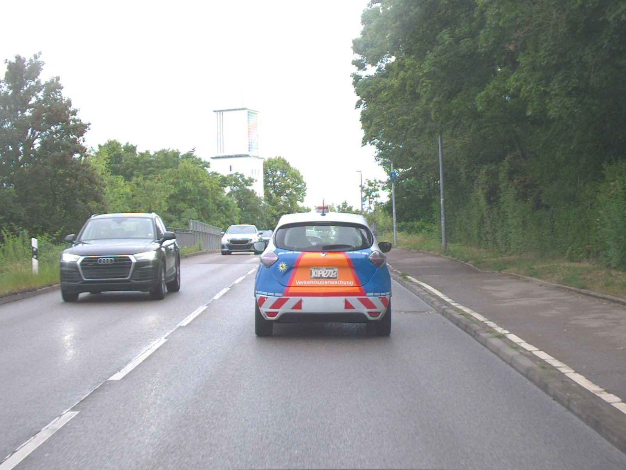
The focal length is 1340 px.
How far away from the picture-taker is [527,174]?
41292 millimetres

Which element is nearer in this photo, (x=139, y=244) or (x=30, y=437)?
(x=30, y=437)

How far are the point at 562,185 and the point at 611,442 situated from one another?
1103 inches

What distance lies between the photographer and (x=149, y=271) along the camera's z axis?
2502 cm

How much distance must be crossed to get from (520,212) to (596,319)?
24701mm

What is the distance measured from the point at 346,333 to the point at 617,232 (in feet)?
38.3

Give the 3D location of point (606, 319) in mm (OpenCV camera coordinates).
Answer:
(3720, 1071, 16967)

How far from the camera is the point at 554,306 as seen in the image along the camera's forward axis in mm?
20047

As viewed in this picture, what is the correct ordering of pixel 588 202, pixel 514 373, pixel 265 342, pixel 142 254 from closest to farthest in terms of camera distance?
pixel 514 373 < pixel 265 342 < pixel 142 254 < pixel 588 202

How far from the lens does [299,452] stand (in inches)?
339

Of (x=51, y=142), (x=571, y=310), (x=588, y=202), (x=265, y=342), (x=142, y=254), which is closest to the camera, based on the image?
(x=265, y=342)

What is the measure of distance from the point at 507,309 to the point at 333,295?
4.67 metres

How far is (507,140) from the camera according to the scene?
1895 inches

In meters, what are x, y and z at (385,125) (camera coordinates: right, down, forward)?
(3.31, -4.93, 60.75)

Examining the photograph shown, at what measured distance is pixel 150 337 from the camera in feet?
54.6

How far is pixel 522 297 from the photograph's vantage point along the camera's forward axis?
2246 cm

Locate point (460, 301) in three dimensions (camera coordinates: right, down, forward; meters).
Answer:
(2.43, 1.08, 22.02)

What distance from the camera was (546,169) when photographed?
41465 mm

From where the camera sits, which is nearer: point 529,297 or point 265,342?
point 265,342

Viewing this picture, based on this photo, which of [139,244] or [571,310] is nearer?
[571,310]

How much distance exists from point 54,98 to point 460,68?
44.7 ft

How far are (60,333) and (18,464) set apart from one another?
31.9 ft

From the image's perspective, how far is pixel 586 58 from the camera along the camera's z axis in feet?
86.7
